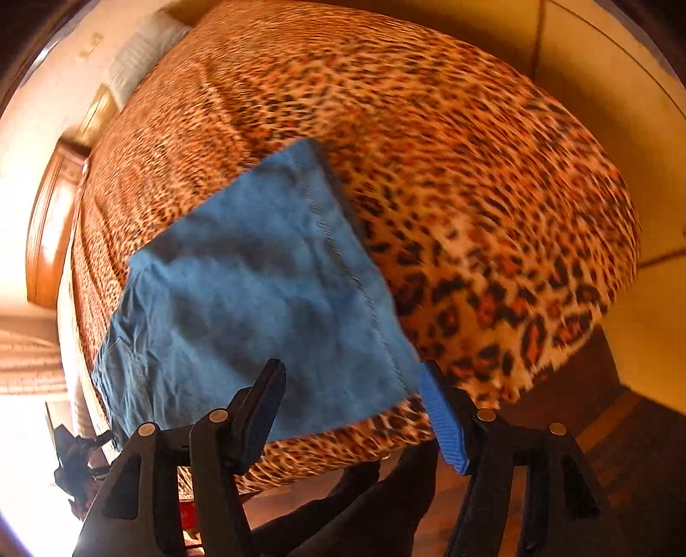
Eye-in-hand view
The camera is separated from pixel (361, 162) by 21.9 centimeters.
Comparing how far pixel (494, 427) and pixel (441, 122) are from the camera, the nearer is pixel (494, 427).
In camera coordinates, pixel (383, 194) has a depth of 20.8 centimeters.
